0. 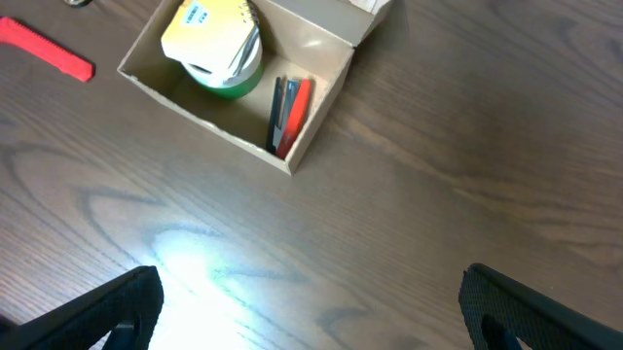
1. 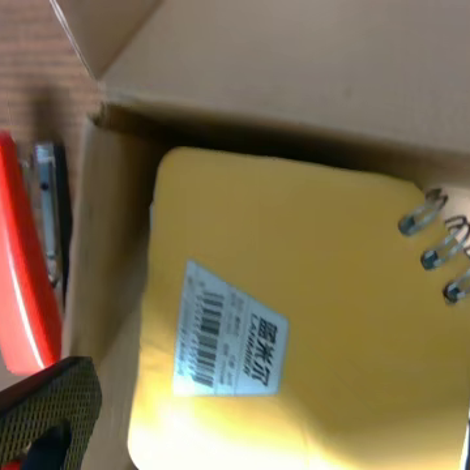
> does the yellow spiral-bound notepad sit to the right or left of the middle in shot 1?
right
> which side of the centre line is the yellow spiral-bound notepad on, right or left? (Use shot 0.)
left
